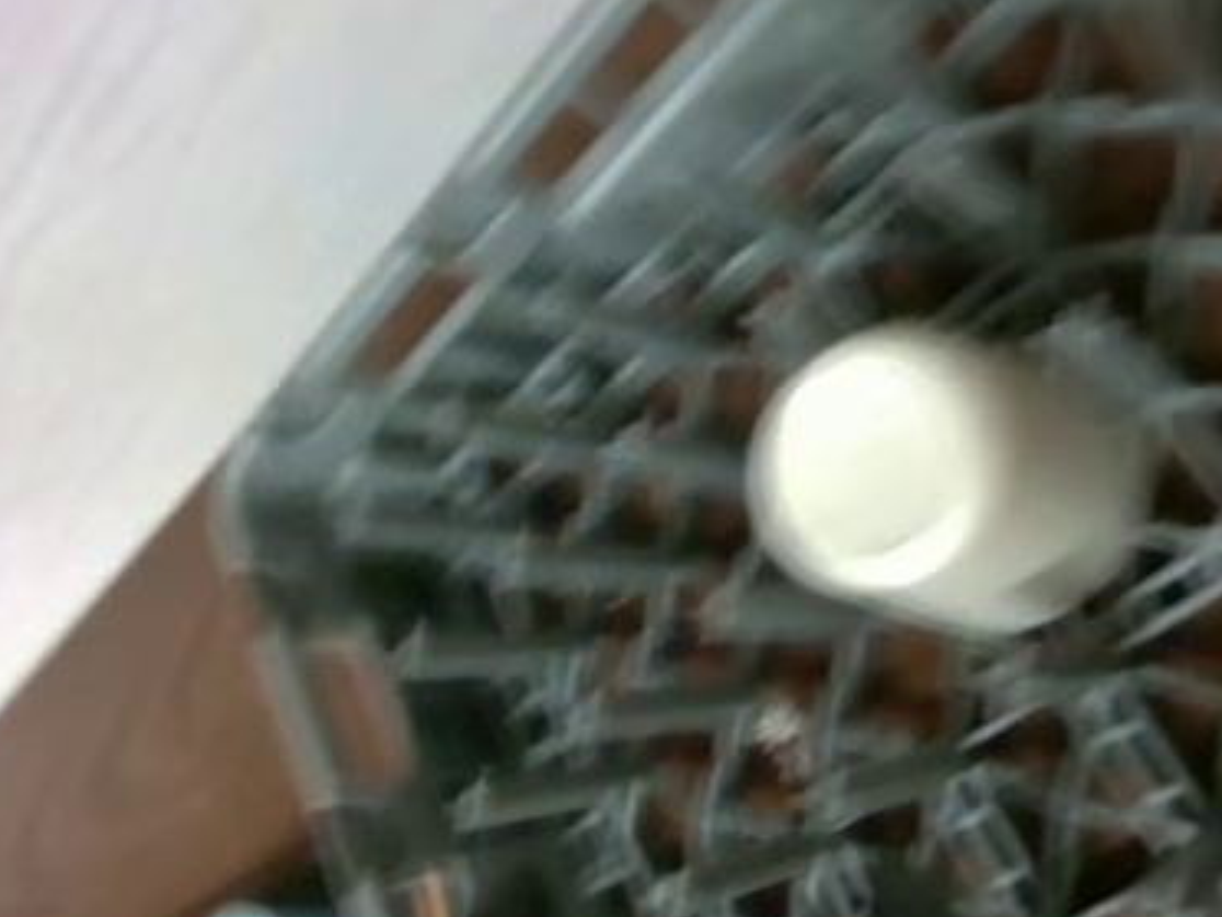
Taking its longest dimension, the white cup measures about ninety-six millimetres.
